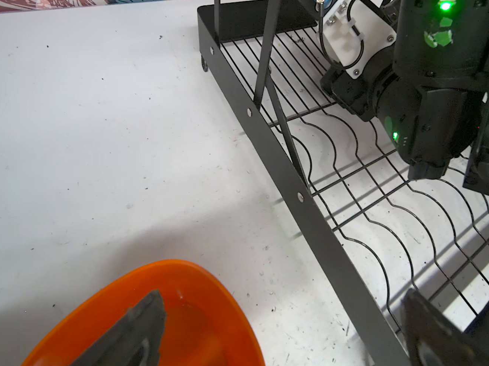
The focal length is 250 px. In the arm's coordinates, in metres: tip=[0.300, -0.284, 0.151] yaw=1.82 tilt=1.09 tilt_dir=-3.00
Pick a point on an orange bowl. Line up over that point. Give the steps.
Orange bowl: at (203, 321)
Spot straight below the gripper: (245, 326)
Error right in the picture ≈ -0.033 m
Error up in the picture ≈ 0.003 m
Picture right, in the arm's axes = (cos(yaw), sin(yaw)) = (cos(1.82), sin(1.82)) = (-0.247, 0.969)
Picture up, in the arm's axes = (-sin(yaw), cos(yaw)) = (-0.969, -0.247)
Move = error right · picture right + error up · picture up = -0.033 · (-0.247, 0.969) + 0.003 · (-0.969, -0.247) = (0.005, -0.033) m
New position = tip + move = (0.300, -0.284) + (0.005, -0.033) = (0.305, -0.317) m
Length of the move = √(0.005² + (-0.033)²) = 0.033 m
Already lined up (within 0.02 m)? 0.033 ≥ 0.02, so no
